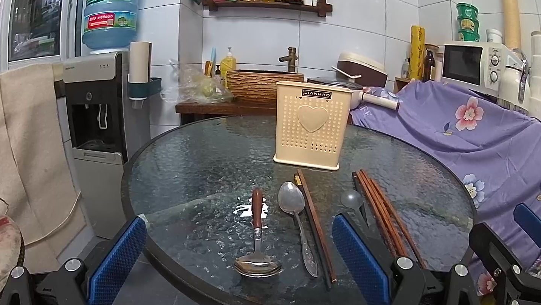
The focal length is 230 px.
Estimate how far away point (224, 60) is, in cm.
128.9
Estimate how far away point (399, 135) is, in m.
0.82
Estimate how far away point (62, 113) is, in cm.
81.7
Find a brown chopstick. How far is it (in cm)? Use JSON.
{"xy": [306, 192], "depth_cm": 34.2}
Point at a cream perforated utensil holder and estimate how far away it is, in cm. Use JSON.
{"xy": [312, 113], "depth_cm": 40.2}
